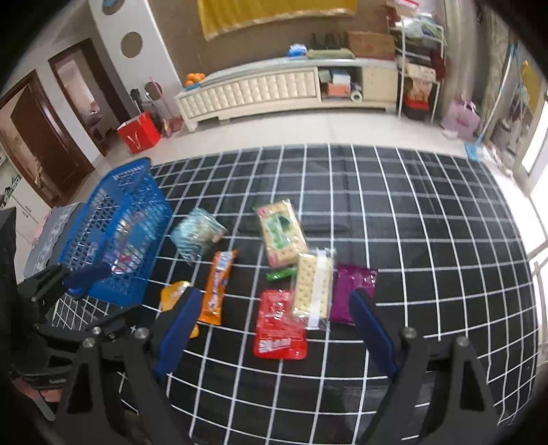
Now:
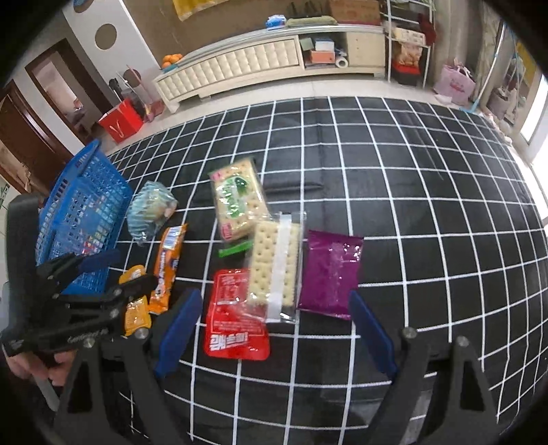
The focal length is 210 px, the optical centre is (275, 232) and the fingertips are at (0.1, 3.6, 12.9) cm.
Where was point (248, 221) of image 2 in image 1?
[292, 253]
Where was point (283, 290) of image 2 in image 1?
[320, 306]
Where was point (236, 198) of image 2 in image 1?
[280, 233]
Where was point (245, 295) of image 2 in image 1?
[289, 309]
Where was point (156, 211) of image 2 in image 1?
[205, 235]
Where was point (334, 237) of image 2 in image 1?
[356, 269]
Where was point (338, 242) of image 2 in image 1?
[359, 272]
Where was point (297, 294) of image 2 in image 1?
[328, 309]
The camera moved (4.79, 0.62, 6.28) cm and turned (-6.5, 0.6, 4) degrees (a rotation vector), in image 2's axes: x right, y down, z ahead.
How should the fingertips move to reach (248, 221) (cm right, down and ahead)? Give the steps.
Match in image 1: (292, 253)
Lens distortion: small
With the camera's turn undone = (292, 253) rotated by (6.5, -0.6, -4) degrees = (290, 228)
Shift in x = 290 − 248 = 42 px
Pixels from centre = 290 − 275 = 15 px
Depth = (focal length × move right − pixels from centre × move ahead) ÷ shift = (210 × 4.79 − 15 × 6.28) ÷ 42 = (1005.9 − 94.2) ÷ 42 = 911.7 ÷ 42 = 21.7 cm
Right of the camera = (x − centre x) × depth ÷ focal length = (248 − 275) × 21.7 ÷ 210 = -2.8 cm
Down from the camera = (y − centre y) × depth ÷ focal length = (221 − 232) × 21.7 ÷ 210 = -1.1 cm
From the fingertips = (right, down, depth) − fingertips = (-2.8, -1.1, 21.7) − (0.1, 3.6, 12.9) = (-2.9, -4.7, 8.8) cm
If I closed now, would that point be between the fingertips? no
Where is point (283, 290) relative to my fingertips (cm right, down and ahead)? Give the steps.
Match in image 1: (320, 306)
Lens distortion: too large to triangulate
Depth ≈ 17.4 cm
Right of the camera = (x − centre x) × depth ÷ focal length = (283 − 275) × 17.4 ÷ 210 = 0.7 cm
Down from the camera = (y − centre y) × depth ÷ focal length = (290 − 232) × 17.4 ÷ 210 = 4.8 cm
From the fingertips = (right, down, depth) − fingertips = (0.7, 4.8, 17.4) − (0.1, 3.6, 12.9) = (0.6, 1.2, 4.5) cm
If I closed now, would that point be between the fingertips? no
